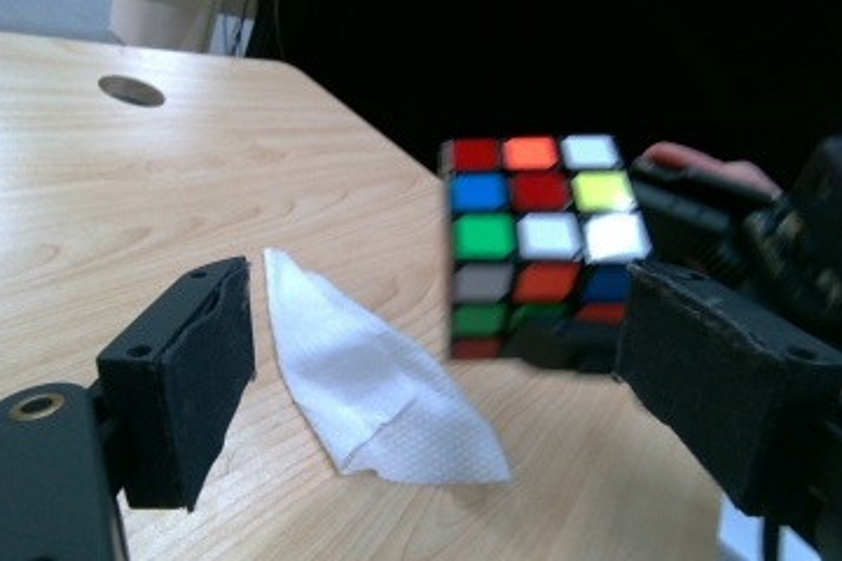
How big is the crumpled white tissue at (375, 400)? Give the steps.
True size ~ 16.4 cm
Opposite edges: (264, 263), (442, 483)
Size in pixels = sqrt((442 - 264)**2 + (483 - 263)**2) = 283 px
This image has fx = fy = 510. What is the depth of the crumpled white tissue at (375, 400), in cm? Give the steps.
Depth = focal length * true size / size in pixels = 510 * 16.4 / 283 = 29.6 cm
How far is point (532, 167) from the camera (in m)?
0.170
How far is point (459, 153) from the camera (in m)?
0.177
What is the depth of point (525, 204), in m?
0.160
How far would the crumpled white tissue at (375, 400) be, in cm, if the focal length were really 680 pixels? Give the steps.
Depth = focal length * true size / size in pixels = 680 * 16.4 / 283 = 39.4 cm
